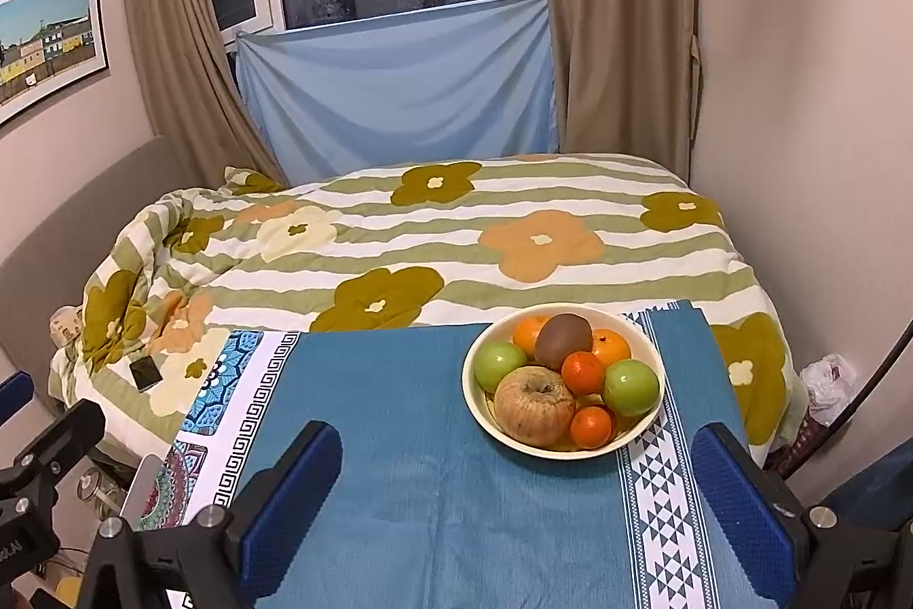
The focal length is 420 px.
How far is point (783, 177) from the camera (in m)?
0.864
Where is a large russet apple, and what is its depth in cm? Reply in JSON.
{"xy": [533, 406], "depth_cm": 33.2}
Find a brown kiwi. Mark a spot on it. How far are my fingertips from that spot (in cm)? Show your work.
Where the fingertips would meet: at (516, 423), depth ~ 12.9 cm
Brown kiwi: at (563, 339), depth ~ 37.8 cm
Ahead = object depth - fingertip depth = 37.8 - 12.9 = 24.9 cm
Right of the fingertips ~ 4.4 cm
Down from the fingertips ~ -0.9 cm
Total distance = sqrt(ahead**2 + right**2 + down**2) = sqrt(24.9**2 + 4.4**2 + (-0.9)**2) = 25.3 cm
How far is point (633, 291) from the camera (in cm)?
81.7
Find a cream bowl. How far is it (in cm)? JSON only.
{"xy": [485, 417], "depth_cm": 37.3}
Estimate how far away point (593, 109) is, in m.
1.351
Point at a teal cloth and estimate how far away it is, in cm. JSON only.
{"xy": [444, 557], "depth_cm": 29.7}
